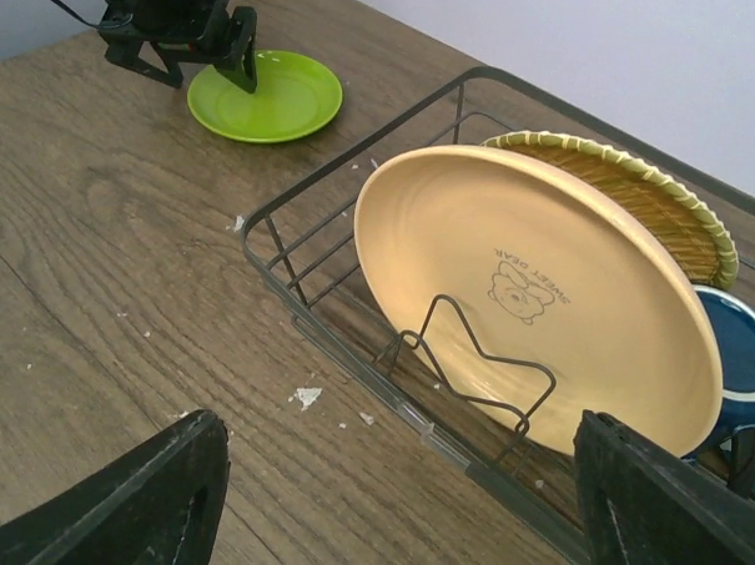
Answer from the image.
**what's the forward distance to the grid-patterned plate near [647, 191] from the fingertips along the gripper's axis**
Measured along the approach axis, the fingertips are short of the grid-patterned plate near [647, 191] by 17.5 cm.

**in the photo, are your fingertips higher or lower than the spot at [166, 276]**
In the photo, the fingertips appear lower than the spot at [166, 276].

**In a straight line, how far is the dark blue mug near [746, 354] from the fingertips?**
Distance from the fingertips to the dark blue mug near [746, 354]: 24.5 cm.

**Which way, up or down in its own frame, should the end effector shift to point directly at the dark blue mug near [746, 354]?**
In the gripper's frame, pointing straight at the dark blue mug near [746, 354] requires the gripper to move down.

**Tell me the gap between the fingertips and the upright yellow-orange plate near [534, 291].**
The distance from the fingertips to the upright yellow-orange plate near [534, 291] is 17.1 cm.

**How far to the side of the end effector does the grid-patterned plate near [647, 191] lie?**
Measured left/right from the fingertips, the grid-patterned plate near [647, 191] sits 12.8 cm to the right.

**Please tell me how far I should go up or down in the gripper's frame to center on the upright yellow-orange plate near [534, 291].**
The gripper's vertical error to the upright yellow-orange plate near [534, 291], expressed in its own frame, is 4.6 cm down.

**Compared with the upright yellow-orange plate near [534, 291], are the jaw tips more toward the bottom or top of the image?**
The jaw tips are closer to the bottom edge than the upright yellow-orange plate near [534, 291].

